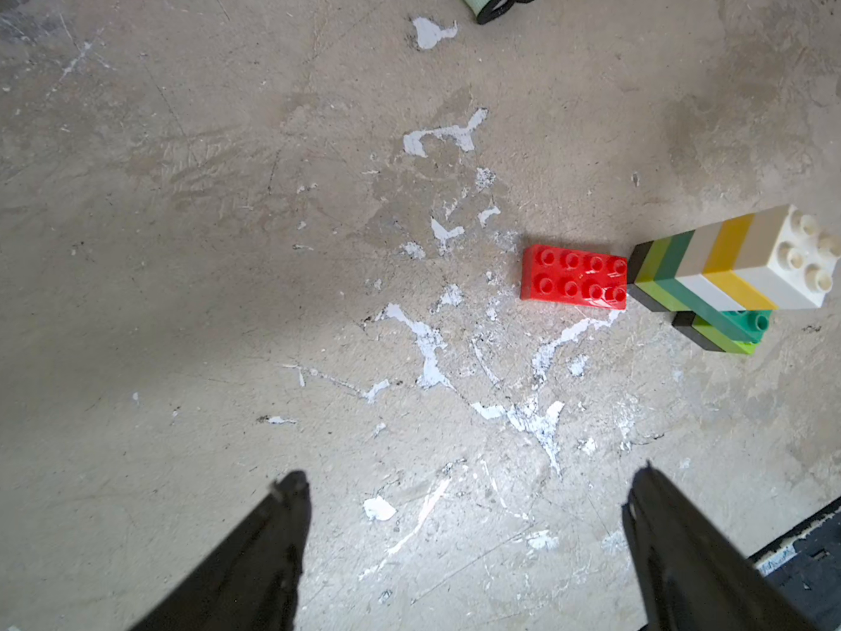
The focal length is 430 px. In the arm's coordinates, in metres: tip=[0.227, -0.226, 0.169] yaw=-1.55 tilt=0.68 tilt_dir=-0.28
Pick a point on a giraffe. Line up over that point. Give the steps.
Giraffe: at (731, 270)
Where the gripper would land: (413, 397)
Gap right in the picture ~ 0.136 m
Gap up in the picture ~ 0.061 m
Picture right, in the arm's axes = (cos(yaw), sin(yaw)) = (cos(-1.55), sin(-1.55)) = (0.021, -1.000)
Picture up, in the arm's axes = (-sin(yaw), cos(yaw)) = (1.000, 0.021)
Move = gap right * picture right + gap up * picture up = 0.136 * (0.021, -1.000) + 0.061 * (1.000, 0.021) = (0.064, -0.135) m
Goal = tip + move = (0.227, -0.226) + (0.064, -0.135) = (0.291, -0.361) m
Length of the move = sqrt(0.064**2 + (-0.135)**2) = 0.149 m
Lined up already (within 0.02 m)? 0.149 >= 0.02, so no
